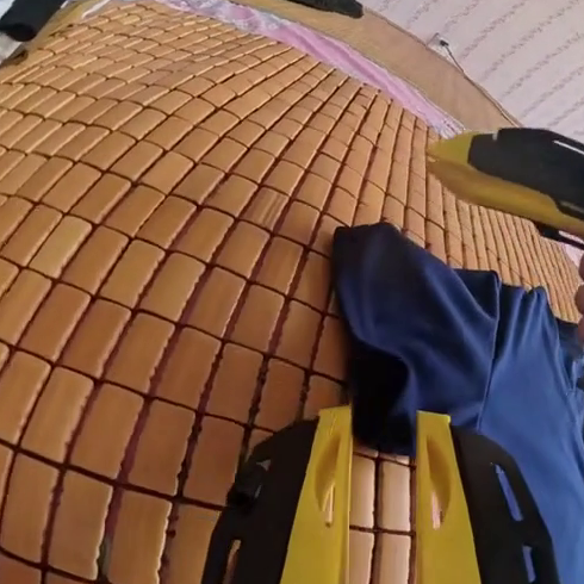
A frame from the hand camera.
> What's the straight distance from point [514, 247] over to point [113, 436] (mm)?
501 millimetres
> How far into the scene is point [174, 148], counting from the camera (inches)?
9.7 inches
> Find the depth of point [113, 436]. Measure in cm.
12.8 centimetres
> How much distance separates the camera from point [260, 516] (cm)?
7.0 centimetres
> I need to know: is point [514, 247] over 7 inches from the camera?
yes
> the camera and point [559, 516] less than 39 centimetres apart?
yes
